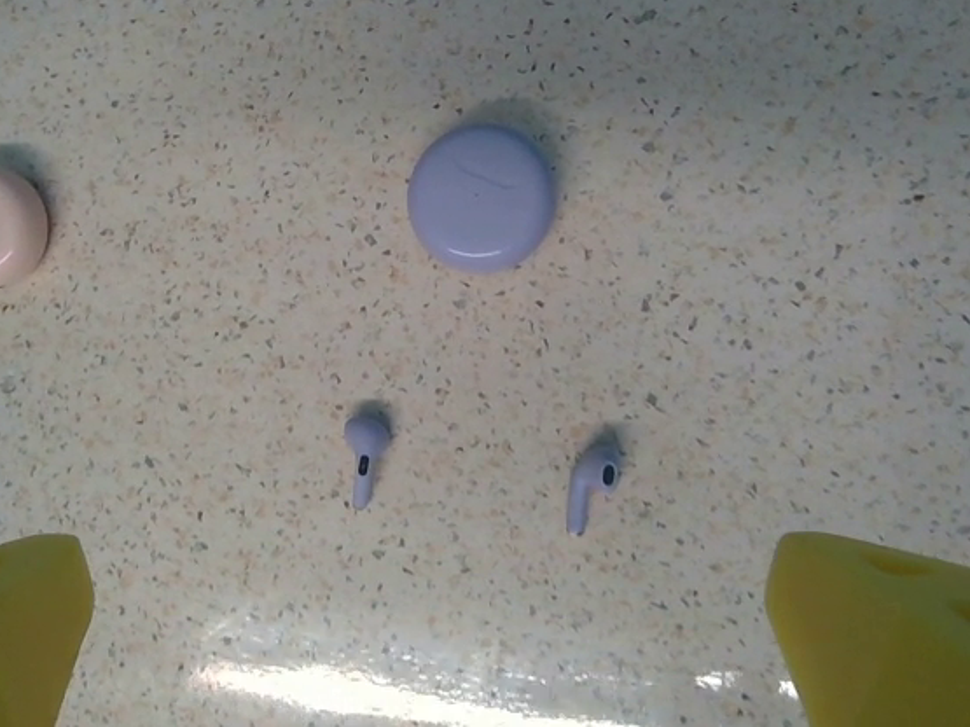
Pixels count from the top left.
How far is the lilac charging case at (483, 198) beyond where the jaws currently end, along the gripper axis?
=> About 6 inches along the axis.
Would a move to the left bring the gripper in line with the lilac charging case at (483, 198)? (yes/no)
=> No
